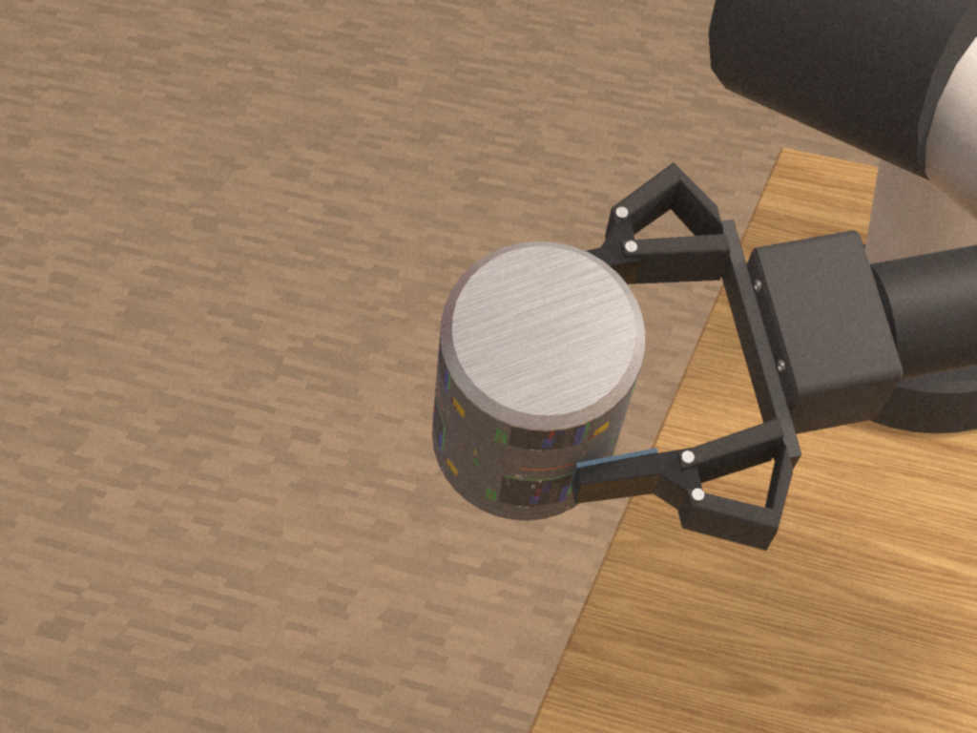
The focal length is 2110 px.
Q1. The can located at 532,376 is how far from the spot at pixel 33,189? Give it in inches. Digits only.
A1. 79.9

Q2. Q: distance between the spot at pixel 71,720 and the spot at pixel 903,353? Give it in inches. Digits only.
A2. 54.6

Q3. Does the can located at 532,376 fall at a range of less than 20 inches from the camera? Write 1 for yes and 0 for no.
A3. 0

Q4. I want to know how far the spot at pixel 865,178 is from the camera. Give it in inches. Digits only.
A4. 48.6

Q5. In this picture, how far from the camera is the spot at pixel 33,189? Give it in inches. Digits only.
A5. 105.4

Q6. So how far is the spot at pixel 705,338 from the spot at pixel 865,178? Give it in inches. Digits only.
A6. 7.1

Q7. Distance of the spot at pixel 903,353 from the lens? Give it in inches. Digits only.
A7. 31.7

